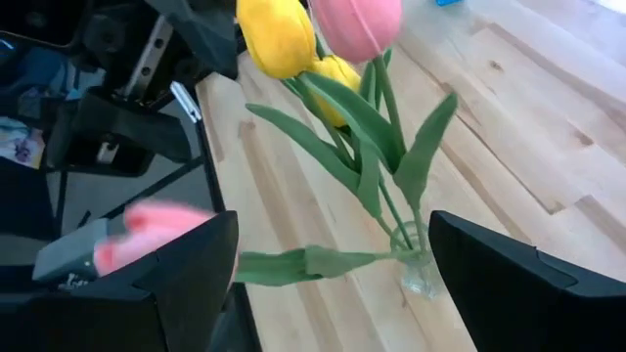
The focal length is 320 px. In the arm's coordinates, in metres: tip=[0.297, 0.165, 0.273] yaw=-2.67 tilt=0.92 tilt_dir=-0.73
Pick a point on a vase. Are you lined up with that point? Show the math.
Vase: pixel (423, 282)
Going straight down, the gripper lands at: (434, 300)
Error right in the picture ≈ -0.009 m
Error up in the picture ≈ 0.019 m
Picture right, in the arm's axes = (cos(yaw), sin(yaw)) = (cos(-2.67), sin(-2.67)) = (-0.891, -0.454)
Picture up, in the arm's axes = (-sin(yaw), cos(yaw)) = (0.454, -0.891)
Move = error right × picture right + error up × picture up = -0.009 × (-0.891, -0.454) + 0.019 × (0.454, -0.891) = (0.017, -0.013) m
Target = tip + move = (0.297, 0.165) + (0.017, -0.013) = (0.314, 0.152) m
Distance to move = √(0.017² + (-0.013)²) = 0.021 m
Lined up (within 0.02 m)? 0.021 ≥ 0.02, so no
